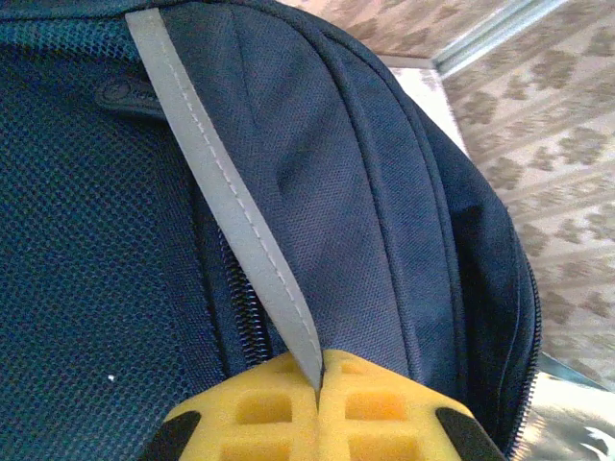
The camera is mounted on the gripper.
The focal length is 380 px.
camera range to the spot at (x=127, y=419) - 0.091 m
measured depth of the spot at (x=103, y=365) - 0.092 m
camera range to the spot at (x=130, y=79) - 0.096 m
distance between the spot at (x=244, y=362) and the spot at (x=127, y=419) - 0.032 m
the spot at (x=244, y=362) distance to camera - 0.094 m
